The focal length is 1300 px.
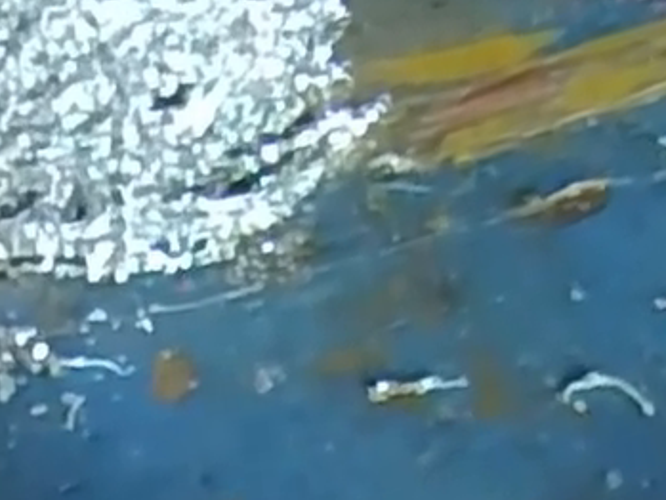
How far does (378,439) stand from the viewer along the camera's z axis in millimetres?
436

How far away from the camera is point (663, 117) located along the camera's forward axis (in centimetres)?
58.3

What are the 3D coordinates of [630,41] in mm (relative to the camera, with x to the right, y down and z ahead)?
(147, -103, 633)

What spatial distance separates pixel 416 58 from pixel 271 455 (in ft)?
0.832

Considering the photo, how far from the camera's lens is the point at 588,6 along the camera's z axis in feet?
2.157

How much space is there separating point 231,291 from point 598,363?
138 millimetres

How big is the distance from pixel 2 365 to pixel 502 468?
17.3cm

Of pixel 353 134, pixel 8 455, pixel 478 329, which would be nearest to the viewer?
pixel 8 455

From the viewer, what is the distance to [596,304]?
0.487 meters

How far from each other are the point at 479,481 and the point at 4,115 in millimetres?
223

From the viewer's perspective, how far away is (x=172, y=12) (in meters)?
0.494

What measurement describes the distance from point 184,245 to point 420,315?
0.094 metres

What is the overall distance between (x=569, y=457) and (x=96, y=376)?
0.534 ft

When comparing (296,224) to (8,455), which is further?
(296,224)

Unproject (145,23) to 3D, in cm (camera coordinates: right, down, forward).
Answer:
(-7.1, -8.6, 48.9)

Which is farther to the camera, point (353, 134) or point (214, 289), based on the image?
point (353, 134)

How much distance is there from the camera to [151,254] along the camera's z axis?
0.494 metres

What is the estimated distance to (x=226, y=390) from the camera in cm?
45.2

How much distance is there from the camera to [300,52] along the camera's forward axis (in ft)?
1.799

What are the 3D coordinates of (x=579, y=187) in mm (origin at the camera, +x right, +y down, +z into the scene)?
(104, -26, 545)

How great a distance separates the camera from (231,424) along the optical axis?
440 mm

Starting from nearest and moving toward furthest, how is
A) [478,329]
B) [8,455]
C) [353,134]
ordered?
[8,455], [478,329], [353,134]

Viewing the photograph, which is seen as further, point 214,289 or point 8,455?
point 214,289
